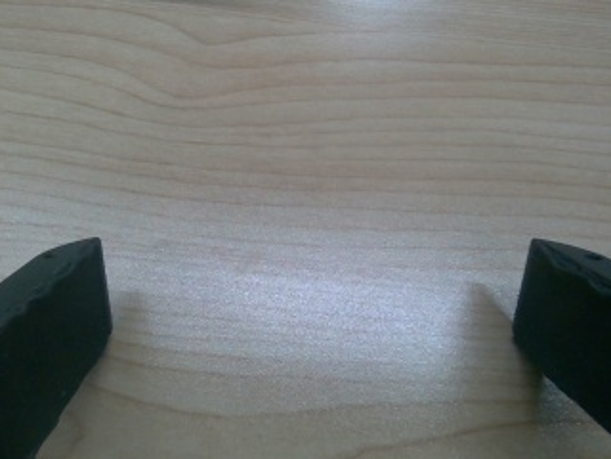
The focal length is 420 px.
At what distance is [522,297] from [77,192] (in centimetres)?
11.2

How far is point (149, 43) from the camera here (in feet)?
0.446

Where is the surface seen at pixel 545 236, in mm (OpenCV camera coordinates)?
(63, 2, 114)

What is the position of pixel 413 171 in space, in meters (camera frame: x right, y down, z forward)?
(0.030, -0.016, 0.120)

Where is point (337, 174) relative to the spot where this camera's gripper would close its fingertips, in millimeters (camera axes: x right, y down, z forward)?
(8, -22, 5)

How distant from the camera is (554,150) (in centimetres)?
12.6

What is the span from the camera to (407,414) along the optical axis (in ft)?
0.309

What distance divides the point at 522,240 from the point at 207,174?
8.6 cm

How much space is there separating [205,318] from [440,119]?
0.295 ft

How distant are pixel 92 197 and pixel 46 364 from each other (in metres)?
0.060

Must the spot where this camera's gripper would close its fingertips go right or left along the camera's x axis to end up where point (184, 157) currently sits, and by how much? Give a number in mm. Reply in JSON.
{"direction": "left", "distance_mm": 35}

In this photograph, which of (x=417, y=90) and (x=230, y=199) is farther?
(x=417, y=90)

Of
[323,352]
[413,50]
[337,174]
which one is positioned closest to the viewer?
[323,352]

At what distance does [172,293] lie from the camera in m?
0.101

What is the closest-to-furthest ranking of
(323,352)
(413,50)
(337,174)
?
(323,352)
(337,174)
(413,50)

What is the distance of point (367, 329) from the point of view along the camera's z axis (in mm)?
101

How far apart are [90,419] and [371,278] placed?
7.3 cm

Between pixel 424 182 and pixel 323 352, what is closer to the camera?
pixel 323 352

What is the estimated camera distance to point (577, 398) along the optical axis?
7.5 centimetres

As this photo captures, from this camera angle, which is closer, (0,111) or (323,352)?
(323,352)

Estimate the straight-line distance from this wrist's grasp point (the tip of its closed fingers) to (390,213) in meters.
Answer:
0.025

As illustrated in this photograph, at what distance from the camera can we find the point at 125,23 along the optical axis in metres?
0.139

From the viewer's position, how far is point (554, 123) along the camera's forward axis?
0.429 feet

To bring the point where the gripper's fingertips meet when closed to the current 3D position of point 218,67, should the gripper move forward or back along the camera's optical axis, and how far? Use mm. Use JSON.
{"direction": "forward", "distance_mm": 20}

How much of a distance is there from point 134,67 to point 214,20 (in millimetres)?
34

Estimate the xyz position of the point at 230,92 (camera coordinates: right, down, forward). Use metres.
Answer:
(-0.024, -0.043, 0.128)

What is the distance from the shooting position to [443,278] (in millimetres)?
108
